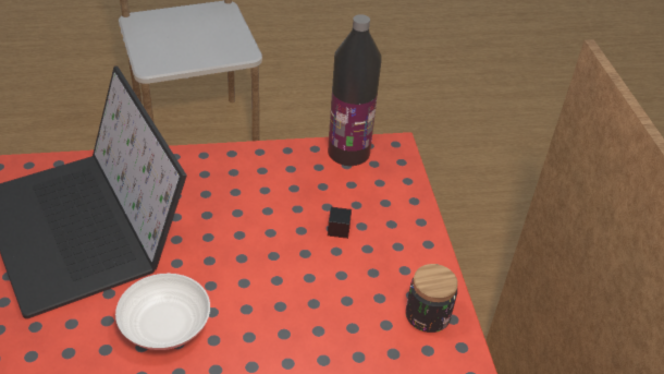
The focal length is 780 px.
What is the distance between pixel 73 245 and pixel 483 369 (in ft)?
2.396

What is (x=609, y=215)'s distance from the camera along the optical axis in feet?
5.022

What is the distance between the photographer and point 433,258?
1410 millimetres

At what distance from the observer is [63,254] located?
134.9 centimetres

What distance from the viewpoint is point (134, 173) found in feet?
4.536

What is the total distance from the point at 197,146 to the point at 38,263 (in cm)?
41.0

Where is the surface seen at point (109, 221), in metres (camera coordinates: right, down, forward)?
(-0.404, 0.063, 1.412)

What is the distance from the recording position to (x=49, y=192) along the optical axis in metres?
1.458

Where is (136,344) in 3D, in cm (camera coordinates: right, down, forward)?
(-30.2, 24.2, 119.8)

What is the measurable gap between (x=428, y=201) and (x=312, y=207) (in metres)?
0.225

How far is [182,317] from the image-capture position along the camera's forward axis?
50.28 inches

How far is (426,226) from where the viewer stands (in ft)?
4.819

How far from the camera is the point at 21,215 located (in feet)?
4.633

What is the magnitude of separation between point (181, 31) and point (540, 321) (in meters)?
1.626

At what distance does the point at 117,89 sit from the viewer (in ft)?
4.695

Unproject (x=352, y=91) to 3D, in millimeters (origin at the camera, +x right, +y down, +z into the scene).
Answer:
(37, -178, 1454)
